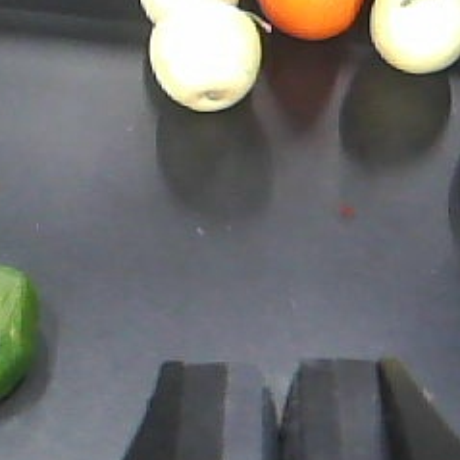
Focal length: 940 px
What would you say the width of the pale round fruit @ 206,45 is? In centimetres, please. Just the number.
Answer:
7.9
Give the depth of the pale round fruit @ 206,45 relative to the camera. In centimetres, please. Just the number.
Answer:
66.5
